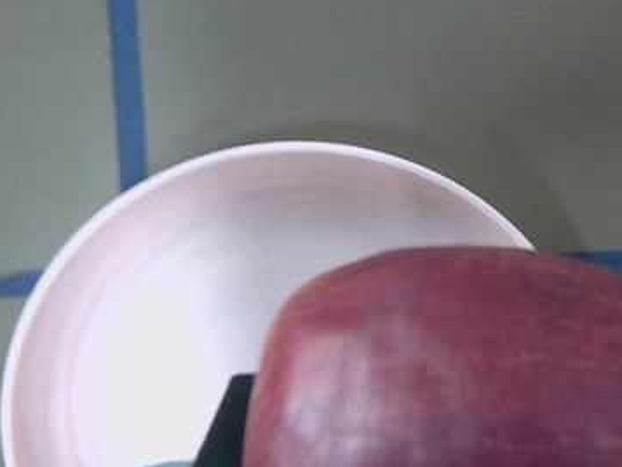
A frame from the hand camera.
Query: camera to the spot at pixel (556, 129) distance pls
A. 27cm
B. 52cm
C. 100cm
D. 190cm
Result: A.
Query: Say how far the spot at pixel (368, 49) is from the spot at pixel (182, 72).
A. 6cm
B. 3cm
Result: A.
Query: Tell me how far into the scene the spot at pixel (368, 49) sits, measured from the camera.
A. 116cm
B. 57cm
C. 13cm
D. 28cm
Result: D.
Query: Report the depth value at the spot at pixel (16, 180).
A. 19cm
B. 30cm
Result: B.
